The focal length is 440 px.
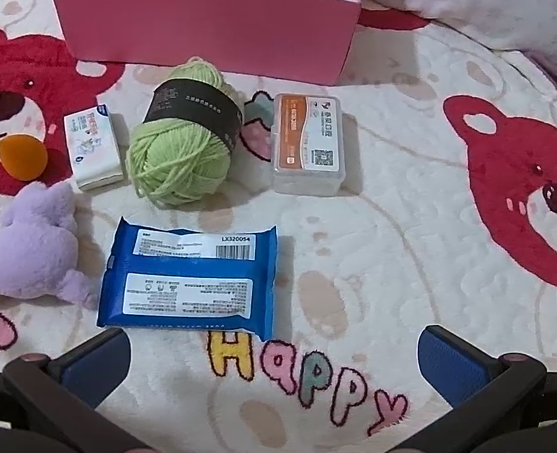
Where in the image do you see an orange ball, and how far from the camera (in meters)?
(23, 155), 0.332 meters

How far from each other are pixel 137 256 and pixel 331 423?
0.587 feet

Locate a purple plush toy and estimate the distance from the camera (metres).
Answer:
(31,250), 0.282 metres

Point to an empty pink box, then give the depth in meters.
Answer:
[208, 18], 0.362 meters

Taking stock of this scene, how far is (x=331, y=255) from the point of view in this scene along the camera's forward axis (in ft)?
1.135

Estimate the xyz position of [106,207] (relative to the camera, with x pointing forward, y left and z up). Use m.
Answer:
(0.347, 0.140, 0.016)

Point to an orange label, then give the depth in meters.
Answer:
[290, 132], 0.364 meters

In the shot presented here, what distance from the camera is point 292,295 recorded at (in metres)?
0.326

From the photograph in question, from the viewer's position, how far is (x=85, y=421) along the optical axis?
0.064m

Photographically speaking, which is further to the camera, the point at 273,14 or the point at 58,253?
the point at 273,14

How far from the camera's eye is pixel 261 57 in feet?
1.327

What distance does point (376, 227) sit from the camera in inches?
14.18

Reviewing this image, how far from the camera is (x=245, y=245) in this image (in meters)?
0.318

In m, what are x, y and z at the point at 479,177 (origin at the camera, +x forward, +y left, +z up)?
(0.393, -0.189, 0.046)

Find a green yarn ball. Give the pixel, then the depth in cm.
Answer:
[181, 142], 30.7 cm

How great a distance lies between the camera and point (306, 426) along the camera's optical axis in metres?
0.282

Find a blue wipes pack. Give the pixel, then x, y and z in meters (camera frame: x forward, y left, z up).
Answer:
[187,283], at (0.301, 0.062, -0.039)

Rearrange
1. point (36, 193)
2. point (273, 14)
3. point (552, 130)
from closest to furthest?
point (36, 193) → point (273, 14) → point (552, 130)

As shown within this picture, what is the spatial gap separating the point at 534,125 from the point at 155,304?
426mm

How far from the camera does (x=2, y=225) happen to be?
1.049ft

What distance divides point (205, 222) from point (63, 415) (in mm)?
289

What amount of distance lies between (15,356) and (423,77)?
0.463m

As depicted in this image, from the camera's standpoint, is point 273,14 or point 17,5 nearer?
point 273,14
